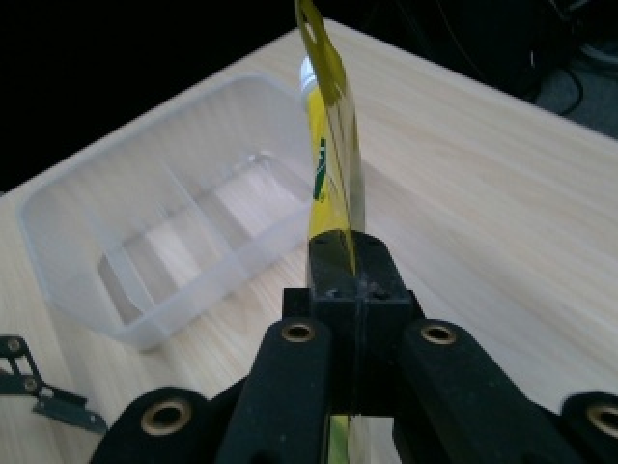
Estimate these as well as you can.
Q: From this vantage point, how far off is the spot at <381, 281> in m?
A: 0.086 metres.
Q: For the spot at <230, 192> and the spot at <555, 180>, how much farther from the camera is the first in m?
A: 0.057 metres.
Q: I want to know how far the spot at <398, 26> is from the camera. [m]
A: 1.444 metres.
